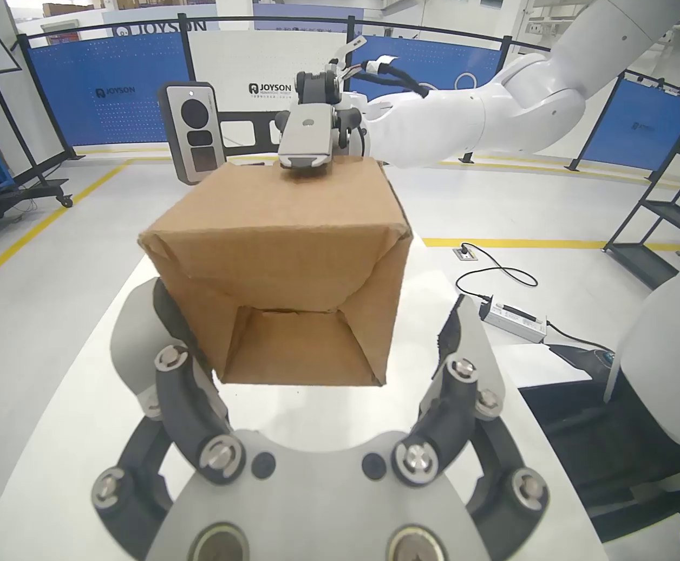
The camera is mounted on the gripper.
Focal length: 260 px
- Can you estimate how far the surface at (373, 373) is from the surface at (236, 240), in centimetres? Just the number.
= 8
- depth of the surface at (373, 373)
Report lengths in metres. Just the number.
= 0.11
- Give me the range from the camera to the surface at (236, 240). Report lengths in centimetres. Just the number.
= 7
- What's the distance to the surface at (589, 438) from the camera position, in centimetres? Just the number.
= 58
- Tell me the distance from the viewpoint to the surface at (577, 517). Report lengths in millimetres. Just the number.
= 247
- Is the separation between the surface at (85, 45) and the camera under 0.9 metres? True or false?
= false
